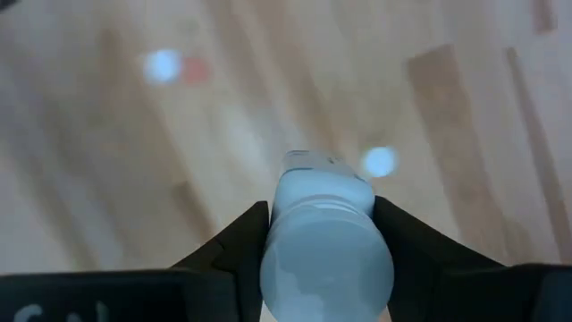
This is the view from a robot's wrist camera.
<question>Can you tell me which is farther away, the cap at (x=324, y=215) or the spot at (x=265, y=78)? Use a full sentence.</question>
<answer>Of the cap at (x=324, y=215) and the spot at (x=265, y=78), the camera is farther from the spot at (x=265, y=78).</answer>
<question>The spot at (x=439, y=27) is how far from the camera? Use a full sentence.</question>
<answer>Seen from the camera, the spot at (x=439, y=27) lies at a depth of 27.5 cm.</answer>
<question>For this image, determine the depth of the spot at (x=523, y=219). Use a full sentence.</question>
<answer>The distance between the lens and the spot at (x=523, y=219) is 30.7 cm.</answer>
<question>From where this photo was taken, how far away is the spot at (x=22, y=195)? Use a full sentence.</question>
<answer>From the lens, the spot at (x=22, y=195) is about 37.4 cm away.</answer>
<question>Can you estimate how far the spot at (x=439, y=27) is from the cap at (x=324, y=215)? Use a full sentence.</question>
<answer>The distance of the cap at (x=324, y=215) from the spot at (x=439, y=27) is about 27.8 cm.</answer>
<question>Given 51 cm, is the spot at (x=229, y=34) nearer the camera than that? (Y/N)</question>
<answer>Y</answer>
